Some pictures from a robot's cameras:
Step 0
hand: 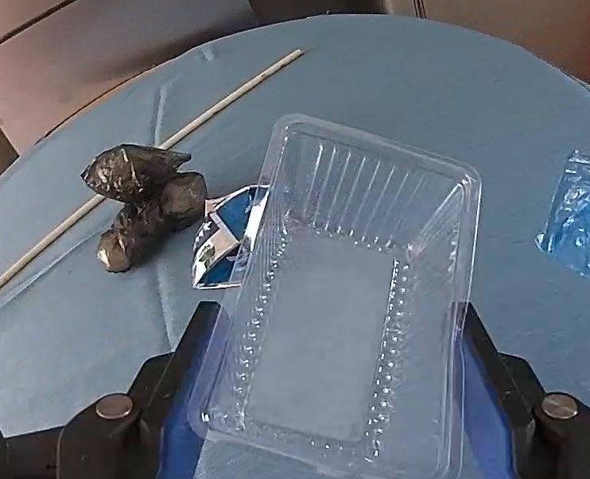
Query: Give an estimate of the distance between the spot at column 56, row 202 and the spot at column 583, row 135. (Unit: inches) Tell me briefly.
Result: About 23.2 inches apart.
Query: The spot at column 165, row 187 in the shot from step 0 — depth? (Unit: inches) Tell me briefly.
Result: Somewhere near 16.5 inches.
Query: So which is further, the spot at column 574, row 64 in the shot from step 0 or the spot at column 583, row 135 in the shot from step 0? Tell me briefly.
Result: It's the spot at column 574, row 64 in the shot from step 0.
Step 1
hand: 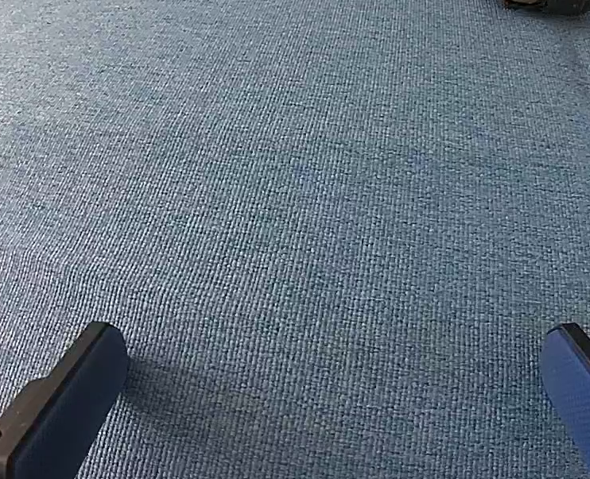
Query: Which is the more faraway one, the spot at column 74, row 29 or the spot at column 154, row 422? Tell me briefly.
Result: The spot at column 74, row 29 is farther.
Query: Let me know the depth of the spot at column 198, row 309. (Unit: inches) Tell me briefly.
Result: It's about 4.8 inches away.
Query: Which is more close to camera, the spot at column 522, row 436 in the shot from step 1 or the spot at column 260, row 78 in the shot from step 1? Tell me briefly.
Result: Closer: the spot at column 522, row 436 in the shot from step 1
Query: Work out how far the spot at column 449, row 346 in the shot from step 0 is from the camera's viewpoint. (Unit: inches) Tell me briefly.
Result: Looks like 4.4 inches.
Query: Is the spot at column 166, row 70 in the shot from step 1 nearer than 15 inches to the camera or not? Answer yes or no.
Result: Yes
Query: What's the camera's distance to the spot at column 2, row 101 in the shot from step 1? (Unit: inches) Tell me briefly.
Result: About 6.6 inches from the camera.
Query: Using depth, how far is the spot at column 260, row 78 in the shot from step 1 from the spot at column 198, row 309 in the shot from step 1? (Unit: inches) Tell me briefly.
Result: It comes to 3.3 inches.
